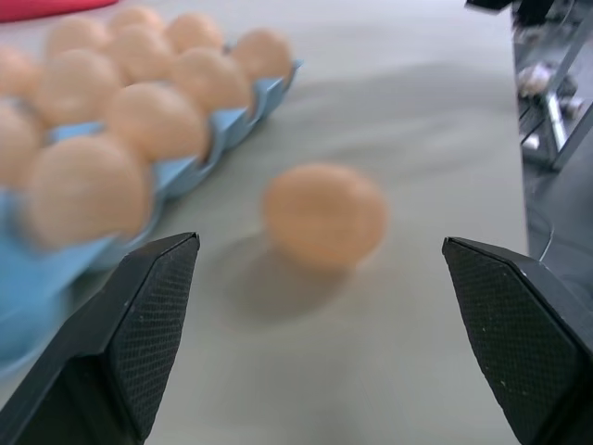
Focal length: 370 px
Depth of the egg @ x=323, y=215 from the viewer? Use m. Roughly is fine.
Depth: 0.13 m.
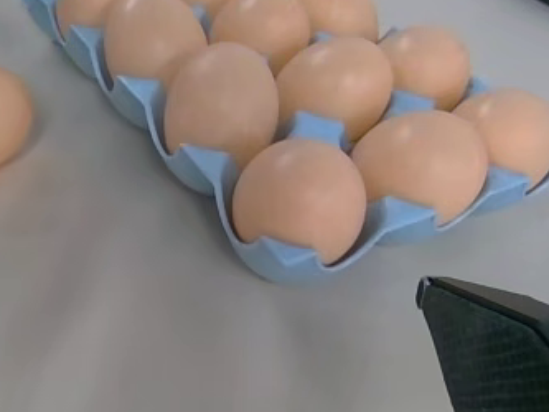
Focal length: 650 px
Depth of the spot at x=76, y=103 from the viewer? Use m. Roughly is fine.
Depth: 0.29 m.
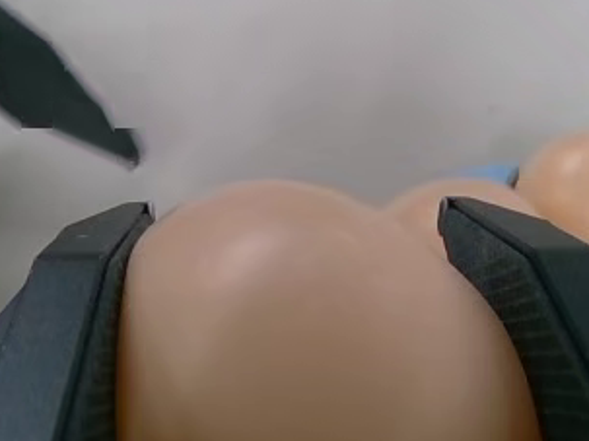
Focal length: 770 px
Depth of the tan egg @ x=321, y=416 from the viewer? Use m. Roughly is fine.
Depth: 0.07 m.
